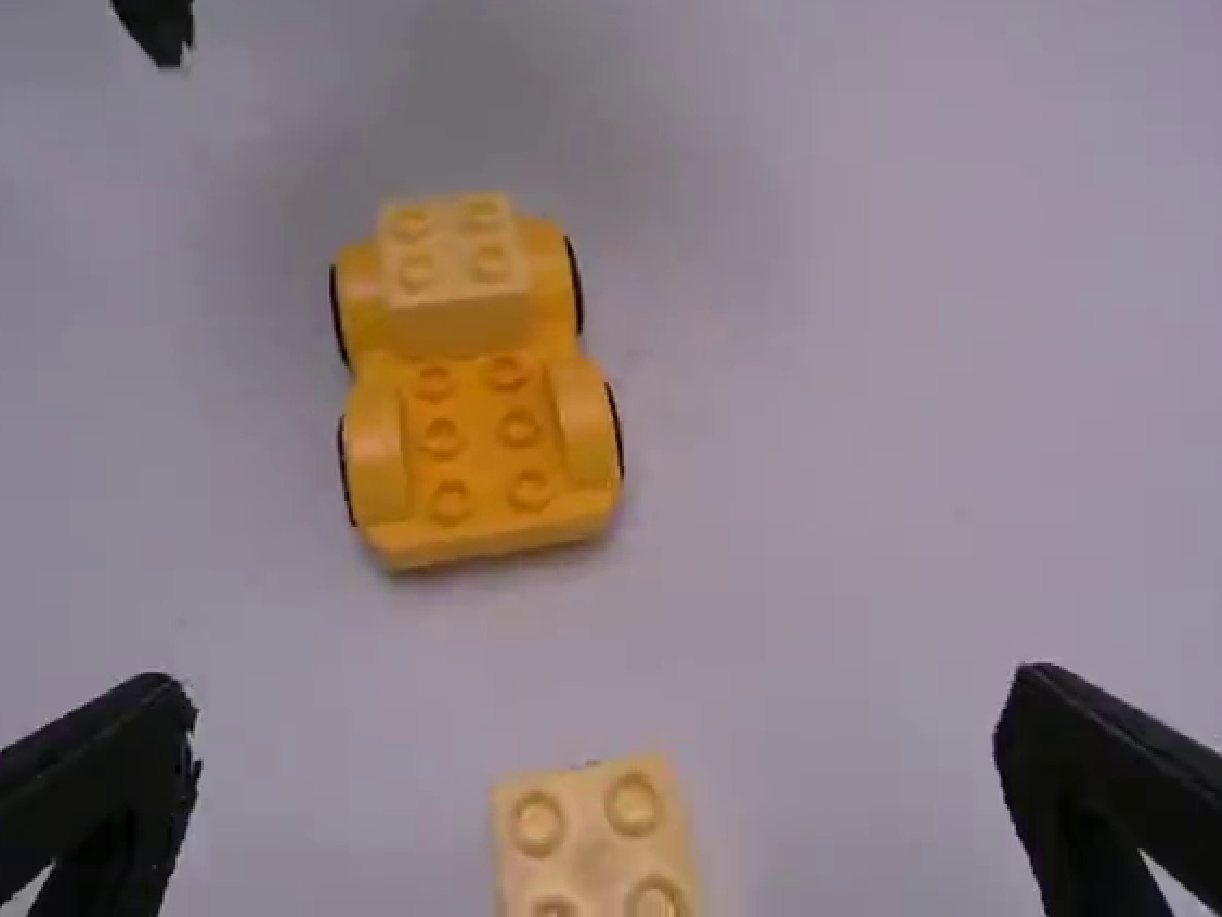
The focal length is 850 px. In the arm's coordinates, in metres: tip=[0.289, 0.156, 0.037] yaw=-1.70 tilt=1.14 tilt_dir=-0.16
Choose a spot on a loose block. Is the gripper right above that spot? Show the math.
Loose block: pixel (596, 840)
Going straight down, the gripper lands at: (585, 835)
Error right in the picture ≈ 0.002 m
Error up in the picture ≈ -0.001 m
Picture right, in the arm's axes = (cos(yaw), sin(yaw)) = (cos(-1.70), sin(-1.70)) = (-0.129, -0.992)
Picture up, in the arm's axes = (-sin(yaw), cos(yaw)) = (0.992, -0.129)
Move = error right * picture right + error up * picture up = 0.002 * (-0.129, -0.992) + (-0.001) * (0.992, -0.129) = (-0.001, -0.002) m
Goal = tip + move = (0.289, 0.156) + (-0.001, -0.002) = (0.288, 0.154) m
Distance to move = sqrt((-0.001)^2 + (-0.002)^2) = 0.002 m
Lined up (within 0.02 m)? 0.002 < 0.02, so yes
